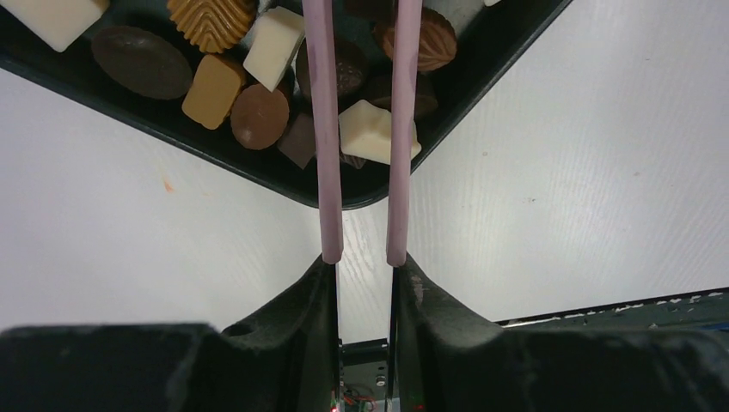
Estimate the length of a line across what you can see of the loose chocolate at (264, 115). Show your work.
Actual size: about 2.7 cm
Endpoints: (230, 115), (290, 115)
Size in pixels = 290 - 230 = 60 px
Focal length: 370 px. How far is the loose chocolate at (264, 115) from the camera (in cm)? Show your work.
Depth = focal length * actual size / size in pixels = 370 * 2.7 / 60 = 16.7 cm
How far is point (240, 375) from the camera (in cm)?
4.2
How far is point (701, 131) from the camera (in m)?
0.212
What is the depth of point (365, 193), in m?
0.197
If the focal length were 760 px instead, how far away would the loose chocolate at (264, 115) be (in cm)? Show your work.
Depth = focal length * actual size / size in pixels = 760 * 2.7 / 60 = 34.2 cm
